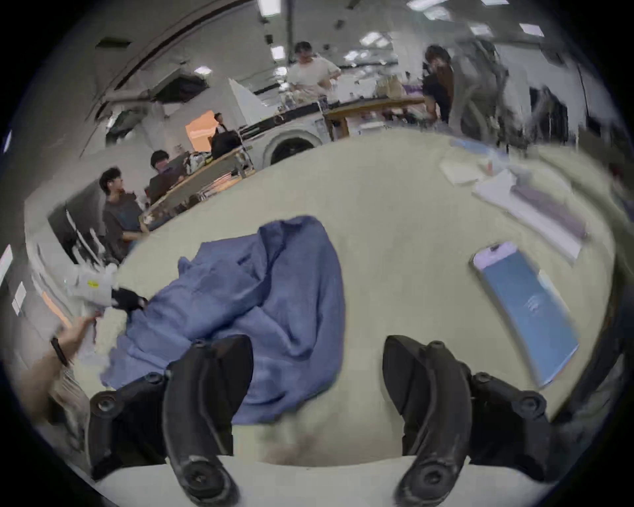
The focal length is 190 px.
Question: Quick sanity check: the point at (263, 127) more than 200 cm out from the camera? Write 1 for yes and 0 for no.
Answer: 0

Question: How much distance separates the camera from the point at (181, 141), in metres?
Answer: roughly 4.25 m

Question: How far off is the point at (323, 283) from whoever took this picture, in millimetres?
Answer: roughly 187 mm

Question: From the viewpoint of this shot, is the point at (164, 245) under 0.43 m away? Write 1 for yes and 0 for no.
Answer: 0

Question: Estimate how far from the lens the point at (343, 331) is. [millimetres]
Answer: roughly 153 mm

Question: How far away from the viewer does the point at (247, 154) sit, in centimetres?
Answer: roughly 113 cm

